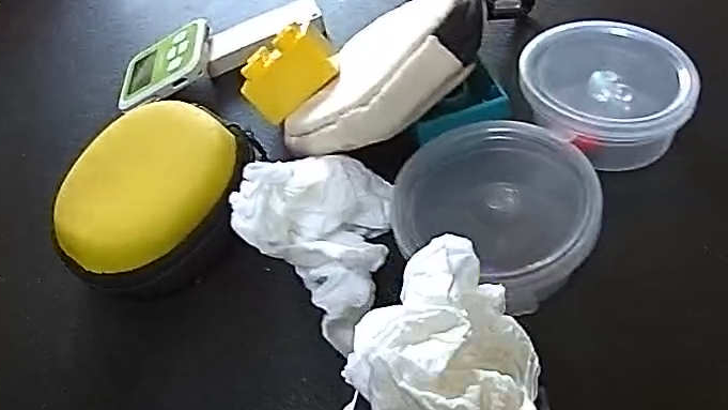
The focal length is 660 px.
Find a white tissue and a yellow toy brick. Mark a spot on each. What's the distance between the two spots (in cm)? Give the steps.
White tissue: at (448, 374), depth ≈ 10.1 cm
Yellow toy brick: at (282, 74), depth ≈ 22.3 cm
Difference across the image ≈ 10.0 cm
Depth difference = 22.3 − 10.1 = 12.2 cm
Straight-line distance = √(difference across the image² + depth difference²) = √(10.0² + 12.2²) = 15.8 cm
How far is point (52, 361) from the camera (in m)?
0.20
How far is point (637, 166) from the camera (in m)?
0.21
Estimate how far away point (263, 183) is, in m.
0.19
